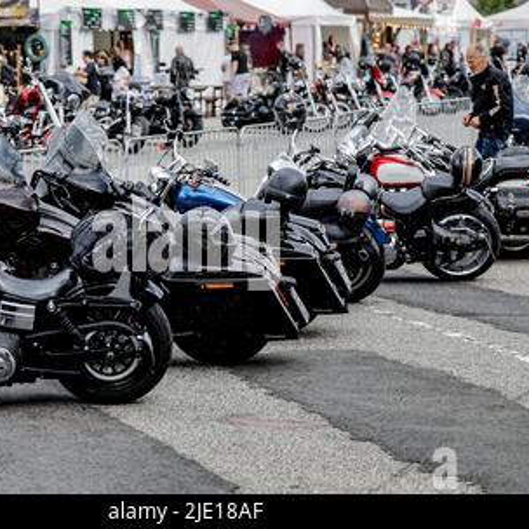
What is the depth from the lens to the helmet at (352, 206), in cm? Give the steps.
Opposite edges: (354, 189), (354, 228)
Real size across the view ≈ 29.5 cm
Apparent size = 228 − 189 = 39 px
Focal length ≈ 1730 px
Depth = focal length × real size ÷ apparent size = 1730 × 29.5 ÷ 39 = 1308.6 cm
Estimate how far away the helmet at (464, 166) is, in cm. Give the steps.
Opposite edges: (466, 146), (466, 187)
Real size across the view ≈ 35.3 cm
Apparent size = 187 − 146 = 41 px
Depth = focal length × real size ÷ apparent size = 1730 × 35.3 ÷ 41 = 1489.5 cm
